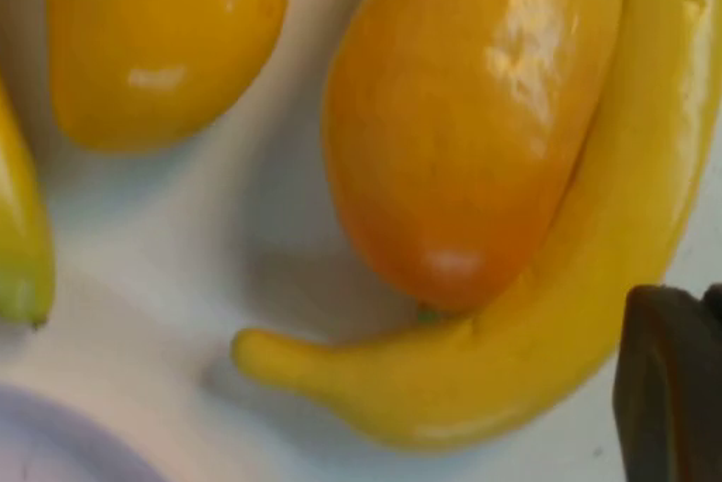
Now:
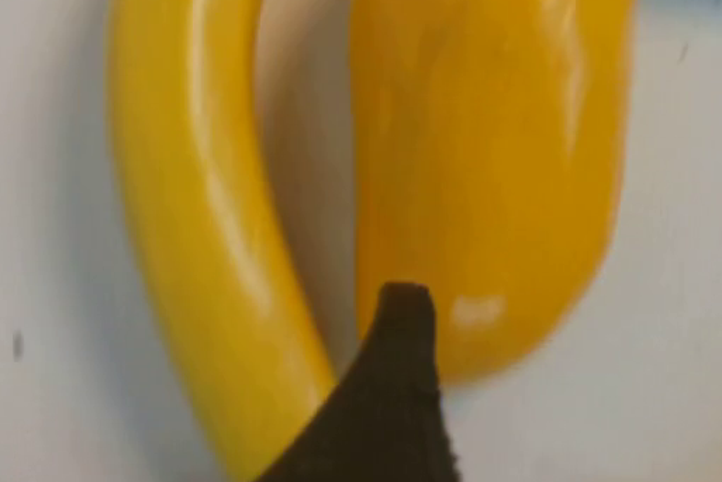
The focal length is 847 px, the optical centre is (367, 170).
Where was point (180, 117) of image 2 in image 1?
out of view
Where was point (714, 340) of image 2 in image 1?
hidden
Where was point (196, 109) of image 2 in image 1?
out of view
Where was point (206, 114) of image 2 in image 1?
out of view
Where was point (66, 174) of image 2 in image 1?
out of view
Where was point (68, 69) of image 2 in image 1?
out of view
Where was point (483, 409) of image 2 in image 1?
[170, 220]
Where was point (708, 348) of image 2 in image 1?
hidden
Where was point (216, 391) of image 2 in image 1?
out of view
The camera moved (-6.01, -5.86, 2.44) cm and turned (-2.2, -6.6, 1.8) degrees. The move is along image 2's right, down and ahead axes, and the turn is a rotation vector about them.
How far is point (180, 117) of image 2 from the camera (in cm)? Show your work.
Same point in image 1: out of view, so can't triangulate
Depth ≈ 20.2 cm
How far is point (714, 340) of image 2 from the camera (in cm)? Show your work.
Same point in image 1: hidden, so can't triangulate
Depth ≈ 22.5 cm
